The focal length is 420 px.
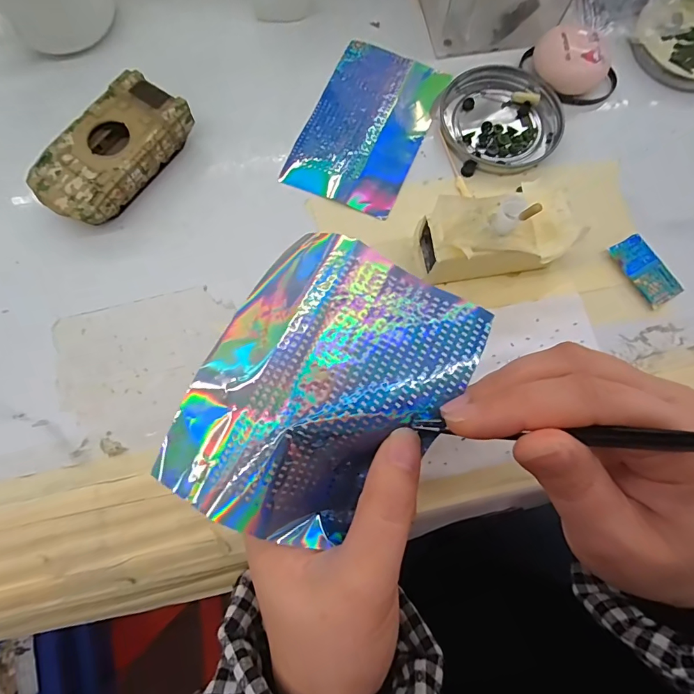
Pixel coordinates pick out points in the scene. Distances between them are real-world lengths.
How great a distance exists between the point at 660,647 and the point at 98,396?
0.965ft

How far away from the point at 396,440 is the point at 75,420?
0.596 ft

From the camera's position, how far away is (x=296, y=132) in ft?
0.917

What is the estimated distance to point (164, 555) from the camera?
0.209m

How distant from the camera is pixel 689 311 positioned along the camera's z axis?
0.818 feet

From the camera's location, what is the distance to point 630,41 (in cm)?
29.3

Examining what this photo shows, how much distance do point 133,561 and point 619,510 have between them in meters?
0.214

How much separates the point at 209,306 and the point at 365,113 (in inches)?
6.50

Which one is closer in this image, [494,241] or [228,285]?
[494,241]

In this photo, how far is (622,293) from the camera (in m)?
0.251

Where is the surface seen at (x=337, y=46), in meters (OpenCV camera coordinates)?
(-0.007, -0.216, 0.299)

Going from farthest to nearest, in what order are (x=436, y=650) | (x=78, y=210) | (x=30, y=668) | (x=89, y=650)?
(x=89, y=650) → (x=30, y=668) → (x=78, y=210) → (x=436, y=650)

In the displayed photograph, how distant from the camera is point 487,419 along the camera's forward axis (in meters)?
0.136

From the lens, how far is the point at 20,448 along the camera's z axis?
0.224 metres

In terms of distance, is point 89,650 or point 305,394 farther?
point 89,650

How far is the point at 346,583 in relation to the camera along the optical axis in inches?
5.68

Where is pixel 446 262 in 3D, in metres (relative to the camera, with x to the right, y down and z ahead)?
(0.053, -0.045, 0.221)

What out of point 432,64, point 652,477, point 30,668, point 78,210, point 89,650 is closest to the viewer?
point 652,477

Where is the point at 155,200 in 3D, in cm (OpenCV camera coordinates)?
(-12.1, -9.2, 26.3)

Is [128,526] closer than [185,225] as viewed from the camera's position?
Yes

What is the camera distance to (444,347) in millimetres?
169

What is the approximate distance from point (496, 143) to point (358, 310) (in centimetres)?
18.4

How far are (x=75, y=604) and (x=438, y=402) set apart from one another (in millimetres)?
205
